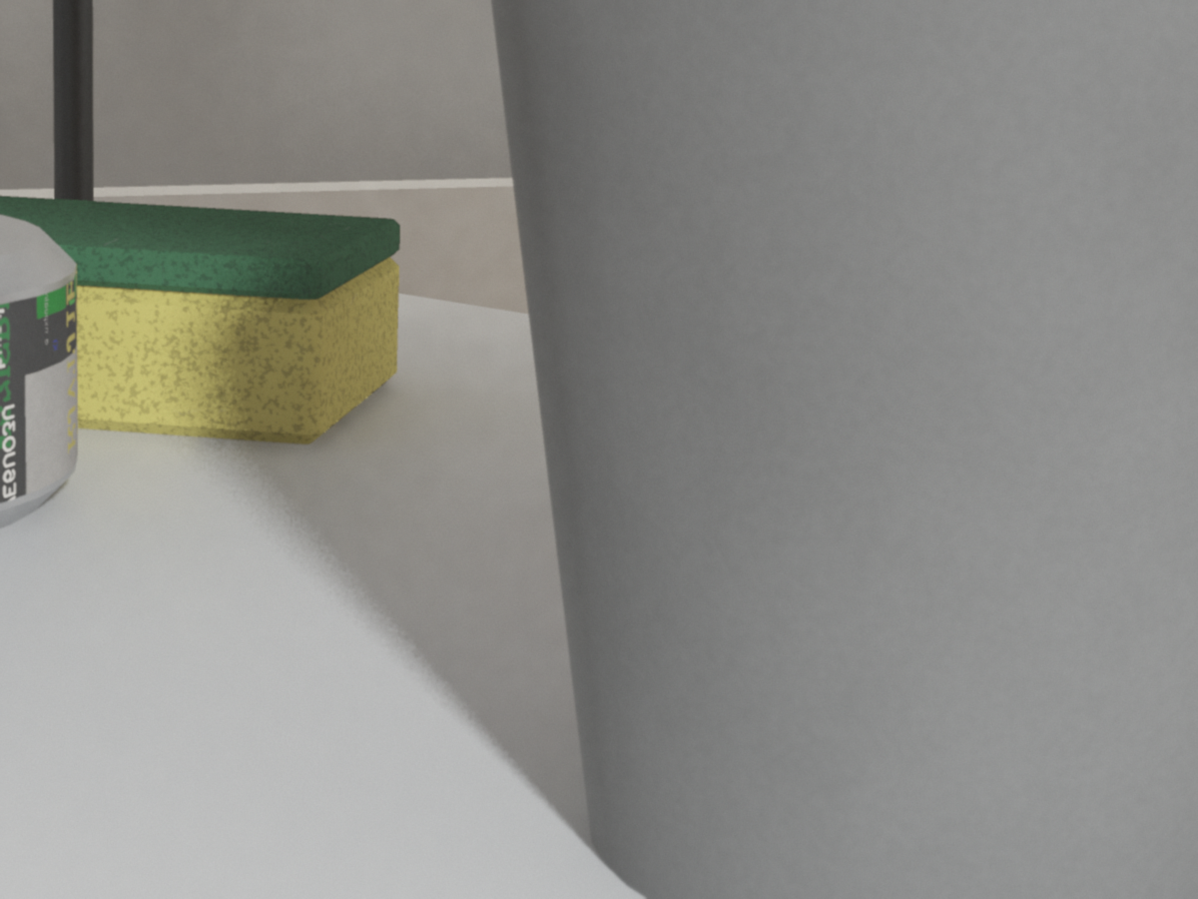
(1) Is point 766,410 at less than 0.1 metres from the camera? Yes or no?
Solution: no
(2) If I'm looking through this camera, how far away is point 573,771? I need it in m. Leave out the unit.
Solution: 0.225
(3) What is the distance between the camera and point 135,256? I need it in m. Leave out the unit.
Solution: 0.353
(4) Need to know the nearer one: point 709,136 or point 221,482.
Solution: point 709,136
(5) Guess how far point 929,477 is from the lens. I need it in m. Leave out the unit.
Solution: 0.169
(6) Point 709,136 is how far from point 221,482? I need it in m. Leave out the unit.
Solution: 0.178
